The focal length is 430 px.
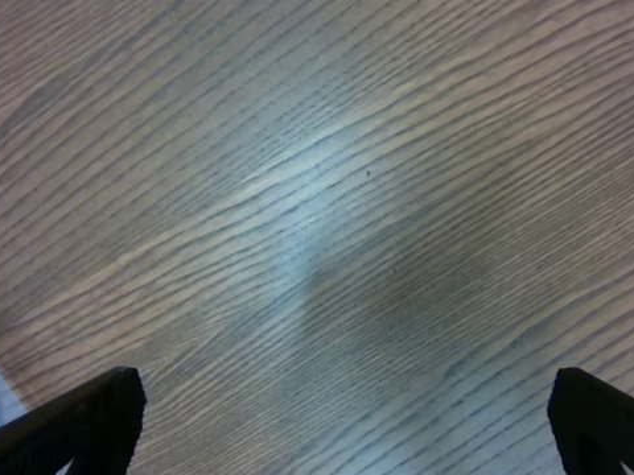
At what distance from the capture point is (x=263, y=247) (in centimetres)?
27.2

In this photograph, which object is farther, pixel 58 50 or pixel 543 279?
pixel 58 50

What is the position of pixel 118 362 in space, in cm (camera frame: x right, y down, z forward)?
(-12.9, 8.1, 28.4)

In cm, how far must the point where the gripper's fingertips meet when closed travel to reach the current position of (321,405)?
19.2

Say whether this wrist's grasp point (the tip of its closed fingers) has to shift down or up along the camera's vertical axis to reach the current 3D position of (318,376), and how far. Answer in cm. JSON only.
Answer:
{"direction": "down", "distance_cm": 5.4}

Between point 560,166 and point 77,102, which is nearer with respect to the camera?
point 560,166

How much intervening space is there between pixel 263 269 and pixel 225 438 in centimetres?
11.3

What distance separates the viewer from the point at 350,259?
0.267 metres

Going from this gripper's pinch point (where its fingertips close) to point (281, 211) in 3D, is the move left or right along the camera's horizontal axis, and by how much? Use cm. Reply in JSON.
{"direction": "left", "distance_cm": 2.6}

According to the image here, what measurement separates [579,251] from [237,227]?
21.2 cm

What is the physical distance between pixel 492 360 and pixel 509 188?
4.24 inches

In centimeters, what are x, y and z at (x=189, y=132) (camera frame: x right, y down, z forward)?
(-8.0, -6.6, 27.4)

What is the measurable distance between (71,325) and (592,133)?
0.350m

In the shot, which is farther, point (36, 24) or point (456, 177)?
point (36, 24)

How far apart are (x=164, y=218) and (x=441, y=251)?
0.176m

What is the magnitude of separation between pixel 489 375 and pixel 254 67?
0.241 meters

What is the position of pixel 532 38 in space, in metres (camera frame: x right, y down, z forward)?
(0.131, -0.121, 0.251)

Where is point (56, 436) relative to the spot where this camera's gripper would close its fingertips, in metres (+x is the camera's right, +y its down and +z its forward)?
(-0.047, -0.002, -0.024)

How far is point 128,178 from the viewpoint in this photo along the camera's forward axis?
10.98 inches

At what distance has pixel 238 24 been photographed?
268mm

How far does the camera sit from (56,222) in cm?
28.5

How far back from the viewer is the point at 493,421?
26.2cm

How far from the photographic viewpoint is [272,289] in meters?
0.272

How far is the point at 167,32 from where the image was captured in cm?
27.3

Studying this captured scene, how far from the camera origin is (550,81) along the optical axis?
25.1cm
